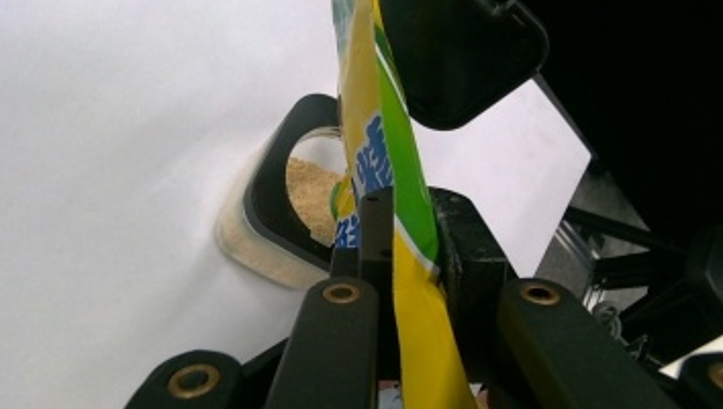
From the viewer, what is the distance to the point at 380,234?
0.295ft

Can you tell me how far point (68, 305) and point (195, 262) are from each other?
0.06m

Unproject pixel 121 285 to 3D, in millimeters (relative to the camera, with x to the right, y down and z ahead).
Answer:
(-121, 41, 221)

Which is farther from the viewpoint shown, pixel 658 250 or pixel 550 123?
pixel 658 250

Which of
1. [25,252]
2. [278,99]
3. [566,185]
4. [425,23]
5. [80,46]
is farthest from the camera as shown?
[566,185]

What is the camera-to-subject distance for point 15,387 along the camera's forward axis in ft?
0.63

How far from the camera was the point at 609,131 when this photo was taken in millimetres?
1291

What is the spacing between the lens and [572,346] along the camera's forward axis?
0.201 ft

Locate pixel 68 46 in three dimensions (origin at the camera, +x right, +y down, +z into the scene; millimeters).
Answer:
(-156, -84, 238)

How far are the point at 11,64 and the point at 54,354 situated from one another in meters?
0.14

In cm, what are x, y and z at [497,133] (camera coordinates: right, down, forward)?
(11.9, -6.1, 38.7)

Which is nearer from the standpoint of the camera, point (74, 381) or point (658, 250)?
point (74, 381)

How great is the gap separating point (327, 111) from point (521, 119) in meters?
0.26

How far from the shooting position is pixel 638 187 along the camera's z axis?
1.36 meters

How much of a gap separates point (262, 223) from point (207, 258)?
0.08 meters

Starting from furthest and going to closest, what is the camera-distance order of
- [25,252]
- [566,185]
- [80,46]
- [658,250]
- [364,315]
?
[658,250] > [566,185] > [80,46] > [25,252] > [364,315]

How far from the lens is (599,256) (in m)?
1.49

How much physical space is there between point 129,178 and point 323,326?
20.9 cm

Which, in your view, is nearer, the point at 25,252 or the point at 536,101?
the point at 25,252

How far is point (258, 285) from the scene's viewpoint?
0.836 feet

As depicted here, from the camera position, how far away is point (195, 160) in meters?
0.26

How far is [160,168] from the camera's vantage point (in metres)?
0.24

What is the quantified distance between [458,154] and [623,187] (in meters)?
1.29
